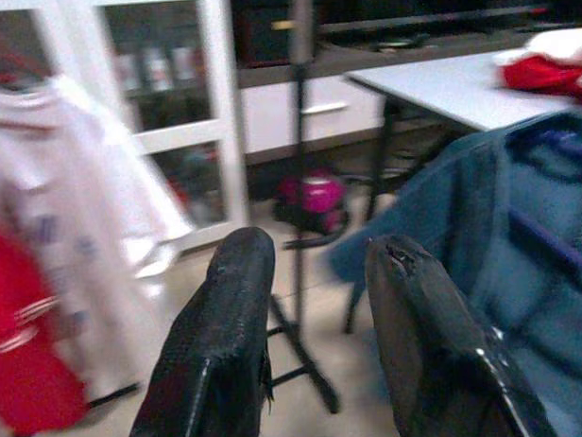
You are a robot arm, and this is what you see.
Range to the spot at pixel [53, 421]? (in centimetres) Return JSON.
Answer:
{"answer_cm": 73.5}
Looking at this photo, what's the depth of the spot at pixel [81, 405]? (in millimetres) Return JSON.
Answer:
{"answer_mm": 766}
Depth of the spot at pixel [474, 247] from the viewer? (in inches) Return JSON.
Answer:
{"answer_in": 11.5}
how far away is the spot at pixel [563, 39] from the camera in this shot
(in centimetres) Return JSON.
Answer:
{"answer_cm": 63.0}
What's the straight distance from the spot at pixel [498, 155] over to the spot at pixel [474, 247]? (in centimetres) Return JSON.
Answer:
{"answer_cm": 7.1}
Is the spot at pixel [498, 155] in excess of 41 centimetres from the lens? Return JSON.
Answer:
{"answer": false}
